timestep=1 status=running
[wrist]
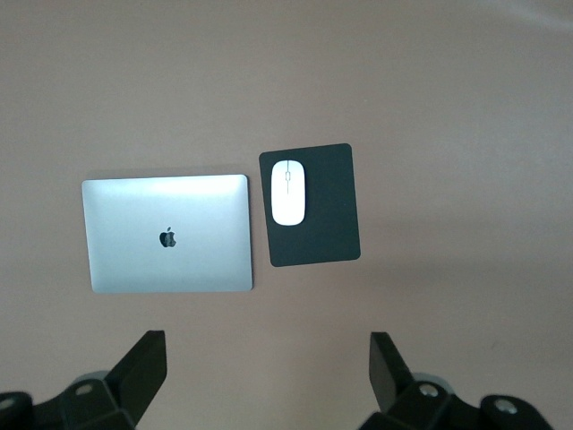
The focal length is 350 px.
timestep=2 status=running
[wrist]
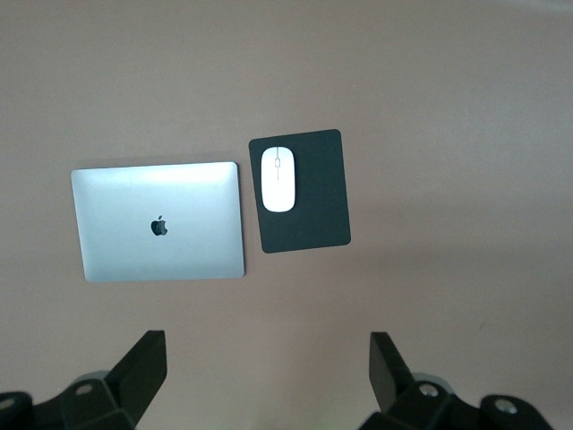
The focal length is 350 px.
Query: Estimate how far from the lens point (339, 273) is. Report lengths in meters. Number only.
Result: 0.648
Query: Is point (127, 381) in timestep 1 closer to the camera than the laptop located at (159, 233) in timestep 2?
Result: Yes.
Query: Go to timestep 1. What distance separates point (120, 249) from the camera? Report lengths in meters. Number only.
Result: 0.640
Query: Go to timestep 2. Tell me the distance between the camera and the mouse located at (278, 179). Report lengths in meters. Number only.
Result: 0.616
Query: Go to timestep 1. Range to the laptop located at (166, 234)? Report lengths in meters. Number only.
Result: 0.632
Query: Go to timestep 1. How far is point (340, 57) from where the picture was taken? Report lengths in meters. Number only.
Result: 0.595
